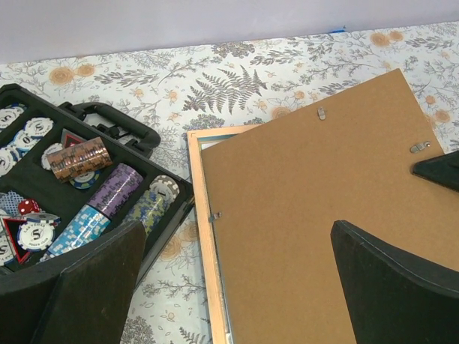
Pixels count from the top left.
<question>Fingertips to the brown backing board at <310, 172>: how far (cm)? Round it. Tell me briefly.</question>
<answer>approx 29 centimetres</answer>
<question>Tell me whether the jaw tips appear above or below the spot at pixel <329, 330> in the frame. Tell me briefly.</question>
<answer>In the frame, the jaw tips are above the spot at pixel <329, 330>.</answer>
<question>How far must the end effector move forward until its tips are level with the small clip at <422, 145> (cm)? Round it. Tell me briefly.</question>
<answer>The small clip at <422, 145>: 19 centimetres.</answer>
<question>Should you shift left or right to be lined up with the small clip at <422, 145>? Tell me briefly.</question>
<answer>Right, no doubt.</answer>
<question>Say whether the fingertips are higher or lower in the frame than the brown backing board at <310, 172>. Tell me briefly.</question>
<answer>The fingertips are lower in the frame.</answer>
